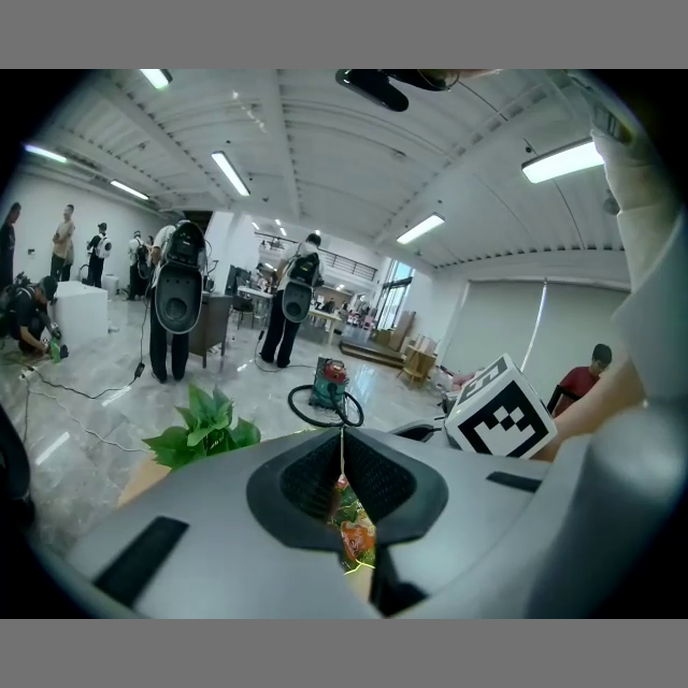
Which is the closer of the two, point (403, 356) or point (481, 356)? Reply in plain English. Point (481, 356), I think.
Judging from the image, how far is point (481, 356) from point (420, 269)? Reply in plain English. About 2.64 m.
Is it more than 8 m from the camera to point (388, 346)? Nope
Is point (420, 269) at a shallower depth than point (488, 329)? Nope
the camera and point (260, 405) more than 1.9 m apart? Nope
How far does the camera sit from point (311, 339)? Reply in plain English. 4.03 m.
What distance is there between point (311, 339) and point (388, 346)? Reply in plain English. Somewhere around 2.46 m.
